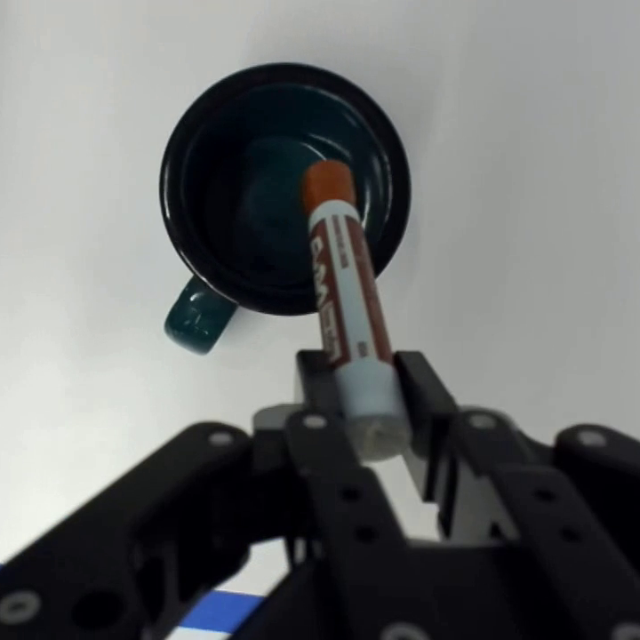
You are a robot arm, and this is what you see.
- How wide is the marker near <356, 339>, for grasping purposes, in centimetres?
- ~1.7 cm
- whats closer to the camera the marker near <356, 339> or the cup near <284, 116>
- the marker
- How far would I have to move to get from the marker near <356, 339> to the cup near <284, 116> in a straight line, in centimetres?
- ~17.1 cm
